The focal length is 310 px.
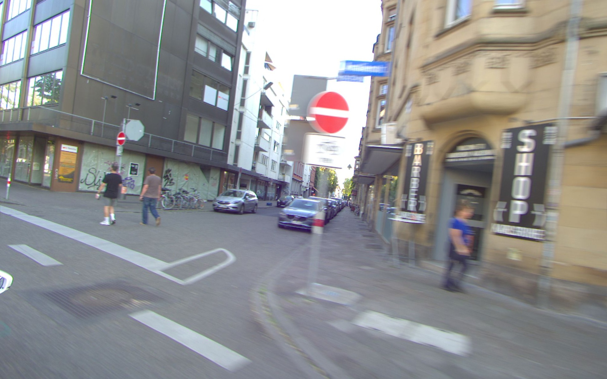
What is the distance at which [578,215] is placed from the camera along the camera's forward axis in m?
5.08

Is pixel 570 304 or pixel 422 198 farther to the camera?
pixel 422 198

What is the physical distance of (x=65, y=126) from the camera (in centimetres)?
1612

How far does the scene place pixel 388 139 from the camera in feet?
30.9

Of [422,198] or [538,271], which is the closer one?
[538,271]

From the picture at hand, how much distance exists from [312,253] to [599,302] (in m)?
5.79

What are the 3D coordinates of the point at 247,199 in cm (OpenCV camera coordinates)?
(-359, 10, 1935)

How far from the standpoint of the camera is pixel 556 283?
16.9ft

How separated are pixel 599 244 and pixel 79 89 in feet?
69.4

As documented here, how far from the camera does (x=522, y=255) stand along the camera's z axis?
560 cm

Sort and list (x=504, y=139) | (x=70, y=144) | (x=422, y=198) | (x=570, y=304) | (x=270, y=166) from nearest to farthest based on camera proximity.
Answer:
(x=570, y=304) → (x=504, y=139) → (x=422, y=198) → (x=70, y=144) → (x=270, y=166)

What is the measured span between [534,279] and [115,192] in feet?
33.3

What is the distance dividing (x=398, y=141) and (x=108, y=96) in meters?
16.7

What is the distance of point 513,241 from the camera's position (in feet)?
18.9

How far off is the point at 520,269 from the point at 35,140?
23.4m

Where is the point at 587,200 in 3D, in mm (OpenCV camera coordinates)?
(4565, 37, 5046)

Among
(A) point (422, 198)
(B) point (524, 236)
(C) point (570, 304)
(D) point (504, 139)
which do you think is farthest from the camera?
(A) point (422, 198)

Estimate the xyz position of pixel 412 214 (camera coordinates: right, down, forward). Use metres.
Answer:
(2.79, 0.42, 8.12)

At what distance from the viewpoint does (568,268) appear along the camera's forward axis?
16.8ft

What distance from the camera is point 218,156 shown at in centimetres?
2474

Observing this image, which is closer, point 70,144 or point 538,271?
point 538,271

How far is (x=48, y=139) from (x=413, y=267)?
64.2 feet

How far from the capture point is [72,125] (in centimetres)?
1636
